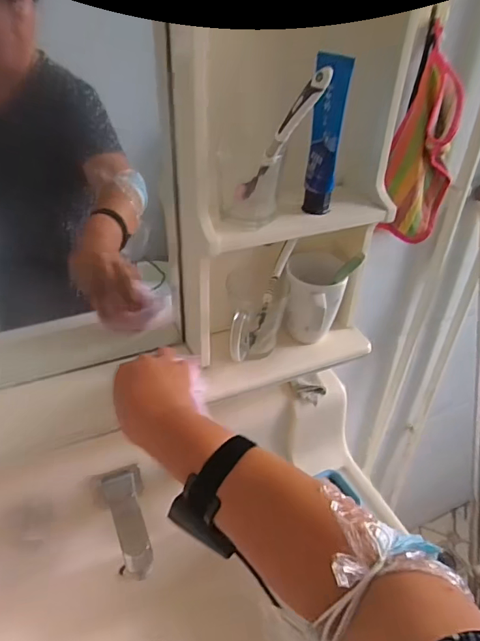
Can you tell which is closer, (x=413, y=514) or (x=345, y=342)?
(x=345, y=342)

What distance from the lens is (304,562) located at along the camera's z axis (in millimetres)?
342

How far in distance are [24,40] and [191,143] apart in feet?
2.154

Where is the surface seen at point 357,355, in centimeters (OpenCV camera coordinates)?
(16.8, 5.0, 66.8)

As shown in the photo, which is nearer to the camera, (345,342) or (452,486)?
(345,342)

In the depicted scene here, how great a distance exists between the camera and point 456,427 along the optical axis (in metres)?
1.467

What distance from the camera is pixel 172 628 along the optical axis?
2.382 feet

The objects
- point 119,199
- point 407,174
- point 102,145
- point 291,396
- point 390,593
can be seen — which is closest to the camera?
point 390,593

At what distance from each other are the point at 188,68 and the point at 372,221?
10.69 inches

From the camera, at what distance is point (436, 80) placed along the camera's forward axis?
21.53 inches

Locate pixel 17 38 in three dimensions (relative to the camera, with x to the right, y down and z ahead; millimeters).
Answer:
(-409, -519, 864)

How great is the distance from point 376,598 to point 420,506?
1.502m

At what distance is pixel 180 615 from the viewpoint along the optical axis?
2.402ft

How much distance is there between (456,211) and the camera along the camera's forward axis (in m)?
0.717

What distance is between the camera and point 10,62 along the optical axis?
0.876 metres

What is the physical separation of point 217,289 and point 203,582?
0.482m

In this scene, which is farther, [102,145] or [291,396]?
[102,145]

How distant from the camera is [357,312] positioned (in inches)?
32.86

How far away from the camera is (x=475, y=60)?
60.6 cm

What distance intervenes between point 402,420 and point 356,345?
50.4cm

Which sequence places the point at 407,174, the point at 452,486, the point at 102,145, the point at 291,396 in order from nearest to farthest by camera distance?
the point at 407,174
the point at 291,396
the point at 102,145
the point at 452,486

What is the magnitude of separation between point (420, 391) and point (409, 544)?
2.458 ft

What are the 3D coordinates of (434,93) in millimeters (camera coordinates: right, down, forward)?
(227, -265, 547)
